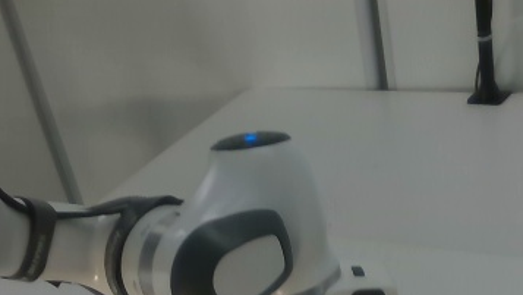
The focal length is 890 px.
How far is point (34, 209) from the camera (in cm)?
70.0
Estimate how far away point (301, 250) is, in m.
0.751
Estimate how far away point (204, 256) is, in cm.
67.6
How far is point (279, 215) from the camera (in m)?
0.728
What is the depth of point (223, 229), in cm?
68.8
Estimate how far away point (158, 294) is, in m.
0.696
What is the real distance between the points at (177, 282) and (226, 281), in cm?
3.7
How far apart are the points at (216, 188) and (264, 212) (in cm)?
4.3
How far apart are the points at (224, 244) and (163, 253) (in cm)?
4.9
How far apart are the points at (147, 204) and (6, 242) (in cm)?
13.1
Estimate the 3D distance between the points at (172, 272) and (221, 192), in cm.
7.7
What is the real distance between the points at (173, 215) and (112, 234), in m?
0.066
